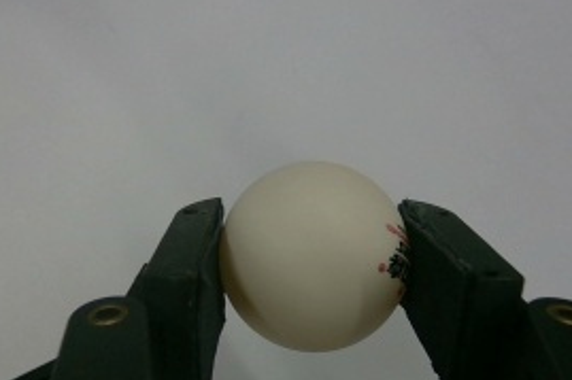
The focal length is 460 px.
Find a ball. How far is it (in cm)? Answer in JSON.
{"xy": [311, 253], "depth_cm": 8.2}
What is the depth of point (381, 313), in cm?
8.7
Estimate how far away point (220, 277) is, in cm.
9.2
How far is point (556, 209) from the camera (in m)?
0.211
